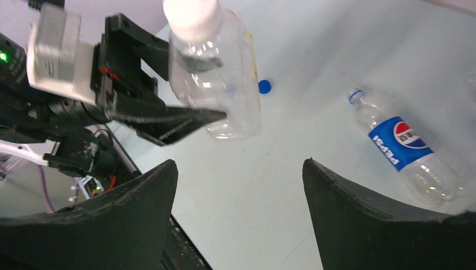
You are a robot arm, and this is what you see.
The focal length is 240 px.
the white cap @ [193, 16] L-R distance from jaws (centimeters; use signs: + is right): -3.2
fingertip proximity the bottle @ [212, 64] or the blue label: bottle
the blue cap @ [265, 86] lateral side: right
